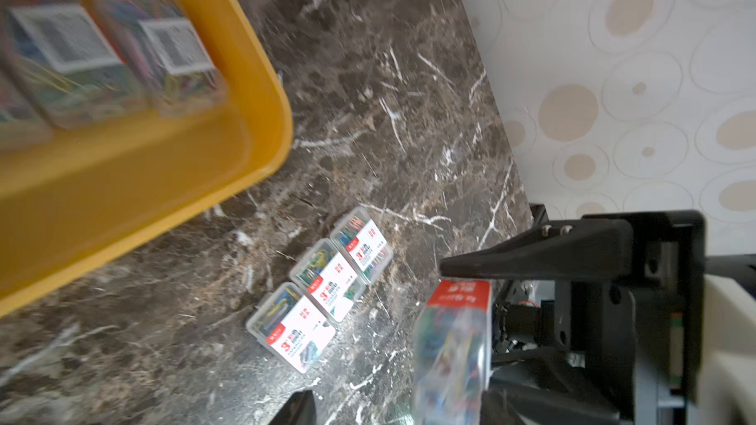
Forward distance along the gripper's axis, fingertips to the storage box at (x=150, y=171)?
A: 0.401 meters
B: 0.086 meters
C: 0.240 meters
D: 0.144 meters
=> D
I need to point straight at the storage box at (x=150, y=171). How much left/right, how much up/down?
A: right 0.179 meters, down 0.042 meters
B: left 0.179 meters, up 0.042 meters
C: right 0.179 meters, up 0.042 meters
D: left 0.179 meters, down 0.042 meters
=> B
